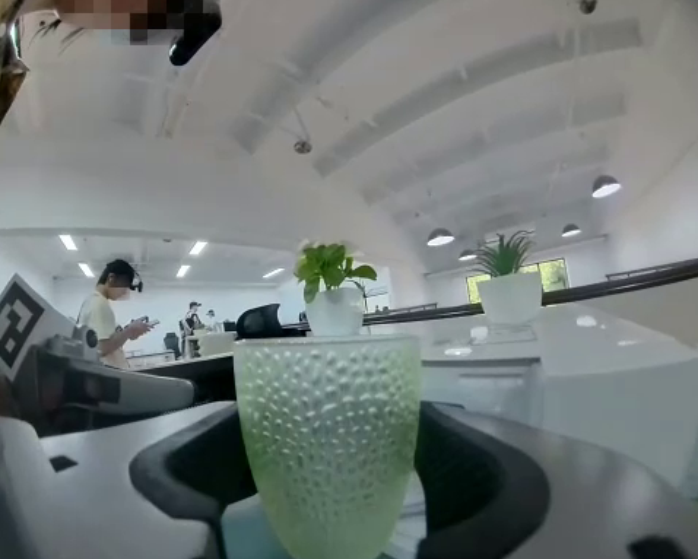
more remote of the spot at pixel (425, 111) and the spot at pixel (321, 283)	the spot at pixel (425, 111)
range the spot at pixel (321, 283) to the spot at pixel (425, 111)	3.6 m
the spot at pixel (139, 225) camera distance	1.8 m
